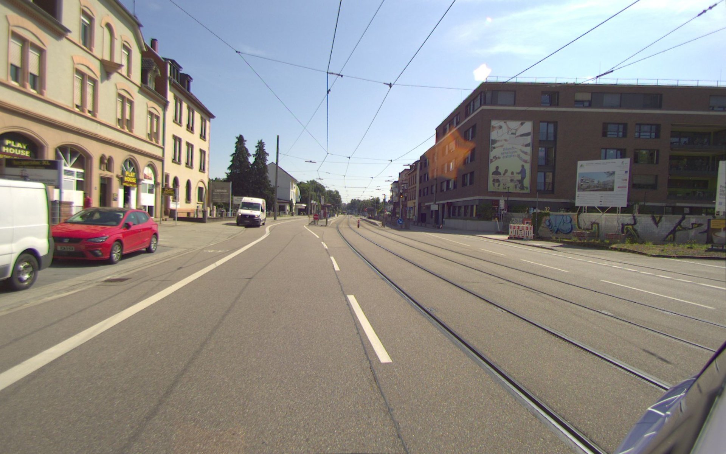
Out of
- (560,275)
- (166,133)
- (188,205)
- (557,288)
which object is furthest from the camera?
(188,205)

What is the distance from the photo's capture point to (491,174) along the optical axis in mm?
45283

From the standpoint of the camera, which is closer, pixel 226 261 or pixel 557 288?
pixel 557 288

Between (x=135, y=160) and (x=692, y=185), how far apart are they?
60.8m

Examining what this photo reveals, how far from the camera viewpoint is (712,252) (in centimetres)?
1707

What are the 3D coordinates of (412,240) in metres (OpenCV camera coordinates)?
(3.13, 0.99, 21.70)

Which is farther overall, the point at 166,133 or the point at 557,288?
the point at 166,133

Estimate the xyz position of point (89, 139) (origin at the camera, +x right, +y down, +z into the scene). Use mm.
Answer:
(-14875, -4423, 20779)

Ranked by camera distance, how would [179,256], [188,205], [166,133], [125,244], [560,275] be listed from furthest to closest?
[188,205] > [166,133] > [179,256] > [125,244] > [560,275]

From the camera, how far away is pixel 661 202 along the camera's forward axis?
44015mm

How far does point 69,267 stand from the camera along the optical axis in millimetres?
8926

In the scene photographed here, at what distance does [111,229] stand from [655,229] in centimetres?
2874

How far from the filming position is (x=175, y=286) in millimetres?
7293

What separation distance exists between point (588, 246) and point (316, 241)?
52.3ft

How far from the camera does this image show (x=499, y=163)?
1779 inches

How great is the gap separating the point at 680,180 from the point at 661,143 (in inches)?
270

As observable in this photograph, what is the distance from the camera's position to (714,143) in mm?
43354

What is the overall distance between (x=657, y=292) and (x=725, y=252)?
13.4 metres

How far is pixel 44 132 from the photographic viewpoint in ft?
57.4

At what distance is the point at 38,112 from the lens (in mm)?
16776

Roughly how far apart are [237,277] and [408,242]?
1307cm

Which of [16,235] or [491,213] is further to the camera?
[491,213]

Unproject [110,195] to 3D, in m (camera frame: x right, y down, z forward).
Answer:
(-15.26, -1.62, 23.16)
